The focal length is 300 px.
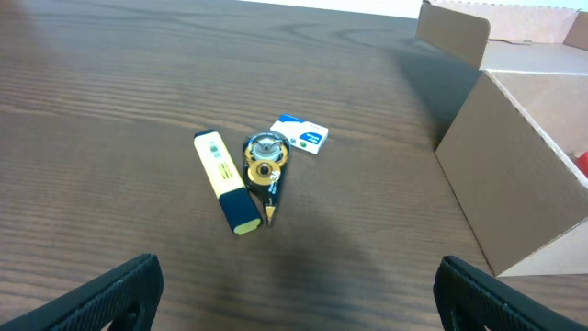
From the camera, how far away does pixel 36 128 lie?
0.297 m

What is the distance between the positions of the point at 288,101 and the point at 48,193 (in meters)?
0.249

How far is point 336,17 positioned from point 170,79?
0.318 metres

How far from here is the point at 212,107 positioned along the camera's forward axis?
0.340 m

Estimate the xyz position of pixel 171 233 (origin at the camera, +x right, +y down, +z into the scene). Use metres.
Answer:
(-0.098, 0.053, 0.235)

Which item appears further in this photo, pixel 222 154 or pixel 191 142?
pixel 191 142

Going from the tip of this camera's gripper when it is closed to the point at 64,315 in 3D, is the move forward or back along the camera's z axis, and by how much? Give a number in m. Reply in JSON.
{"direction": "back", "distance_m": 0.037}

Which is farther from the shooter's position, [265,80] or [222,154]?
[265,80]

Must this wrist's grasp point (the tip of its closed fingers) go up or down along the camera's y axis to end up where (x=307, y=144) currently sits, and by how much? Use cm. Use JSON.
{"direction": "up", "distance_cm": 5.5}

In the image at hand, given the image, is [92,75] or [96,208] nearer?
[96,208]

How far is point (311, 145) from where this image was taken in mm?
295

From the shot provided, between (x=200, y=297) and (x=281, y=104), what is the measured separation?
0.225 metres

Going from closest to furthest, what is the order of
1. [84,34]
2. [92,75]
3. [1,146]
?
[1,146]
[92,75]
[84,34]

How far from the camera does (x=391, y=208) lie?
26.7cm

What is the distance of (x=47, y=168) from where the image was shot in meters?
0.266

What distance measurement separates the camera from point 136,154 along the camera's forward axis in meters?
0.286

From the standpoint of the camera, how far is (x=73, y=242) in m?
0.223

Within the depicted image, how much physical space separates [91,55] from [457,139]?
1.486 ft

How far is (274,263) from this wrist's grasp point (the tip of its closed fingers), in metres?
0.137

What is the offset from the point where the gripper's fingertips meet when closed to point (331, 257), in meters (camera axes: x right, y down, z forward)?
(0.028, 0.037, 0.136)

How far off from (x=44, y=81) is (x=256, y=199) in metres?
0.306

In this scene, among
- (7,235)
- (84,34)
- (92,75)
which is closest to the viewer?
(7,235)

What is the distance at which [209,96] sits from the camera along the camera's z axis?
35.3 centimetres

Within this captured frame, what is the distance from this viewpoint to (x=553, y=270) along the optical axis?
229 mm

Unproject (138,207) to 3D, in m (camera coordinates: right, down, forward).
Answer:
(-0.132, 0.034, 0.248)

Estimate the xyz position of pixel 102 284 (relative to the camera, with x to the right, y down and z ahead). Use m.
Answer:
(-0.046, 0.028, 0.071)

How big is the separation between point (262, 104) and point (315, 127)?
79 millimetres
